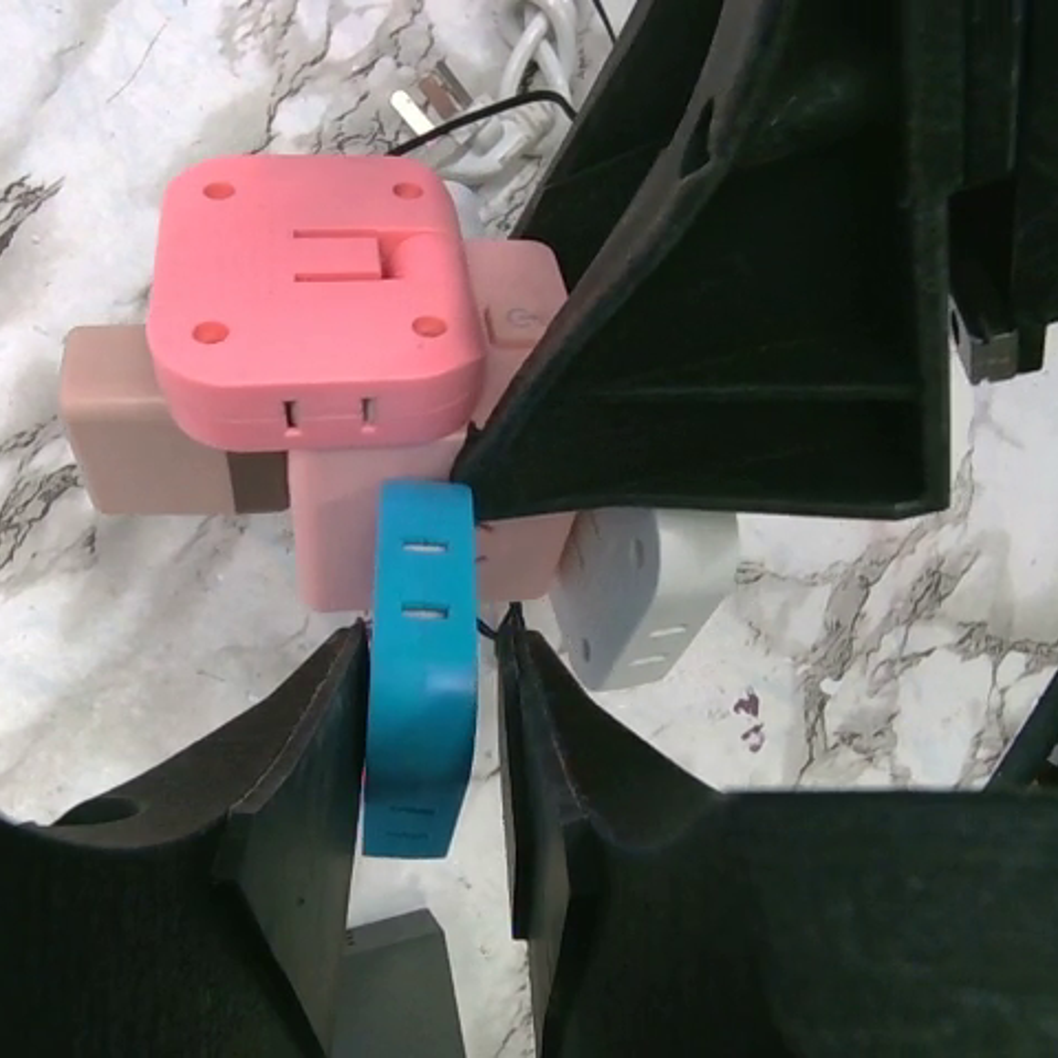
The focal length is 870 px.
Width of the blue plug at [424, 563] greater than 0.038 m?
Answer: No
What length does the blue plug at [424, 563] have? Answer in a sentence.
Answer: The true length of the blue plug at [424, 563], not its pixel size, is 0.063 m.
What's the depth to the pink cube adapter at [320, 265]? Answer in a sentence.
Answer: The camera depth at the pink cube adapter at [320, 265] is 0.153 m.
